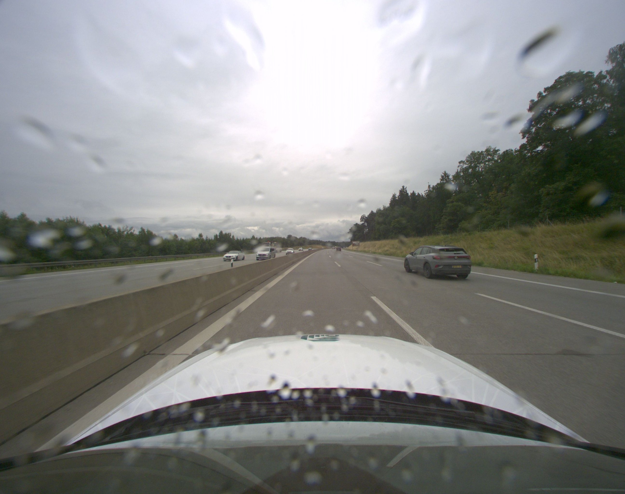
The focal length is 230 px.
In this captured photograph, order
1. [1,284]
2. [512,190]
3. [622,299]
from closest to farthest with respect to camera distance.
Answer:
[622,299]
[1,284]
[512,190]

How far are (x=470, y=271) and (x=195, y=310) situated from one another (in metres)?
9.43

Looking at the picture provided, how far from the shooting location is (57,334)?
7.81 ft

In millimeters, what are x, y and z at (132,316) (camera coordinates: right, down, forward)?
(-2627, 994, 3332)

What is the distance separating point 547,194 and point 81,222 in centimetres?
8221

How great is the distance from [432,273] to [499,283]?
8.05 feet

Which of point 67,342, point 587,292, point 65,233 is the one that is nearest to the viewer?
point 67,342

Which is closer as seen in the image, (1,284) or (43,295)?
(43,295)

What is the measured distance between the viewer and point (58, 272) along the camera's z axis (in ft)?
59.9

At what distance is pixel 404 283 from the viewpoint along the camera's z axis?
983 cm

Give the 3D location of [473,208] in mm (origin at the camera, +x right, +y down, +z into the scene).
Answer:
(29554, -6901, 44030)

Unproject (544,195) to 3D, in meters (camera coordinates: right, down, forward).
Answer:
(24.58, -5.35, 25.25)

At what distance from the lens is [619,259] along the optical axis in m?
13.1

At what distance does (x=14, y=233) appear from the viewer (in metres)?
41.7

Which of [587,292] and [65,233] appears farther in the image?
[65,233]

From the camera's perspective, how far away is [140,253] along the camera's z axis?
6839 centimetres

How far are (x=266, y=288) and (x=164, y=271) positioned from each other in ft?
44.2

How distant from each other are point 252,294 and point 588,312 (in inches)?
336

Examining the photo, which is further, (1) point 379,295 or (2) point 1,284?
(2) point 1,284

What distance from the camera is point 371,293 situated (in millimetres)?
7795

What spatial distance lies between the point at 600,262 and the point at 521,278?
24.9ft

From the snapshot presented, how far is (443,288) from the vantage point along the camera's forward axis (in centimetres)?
847

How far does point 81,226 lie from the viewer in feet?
174
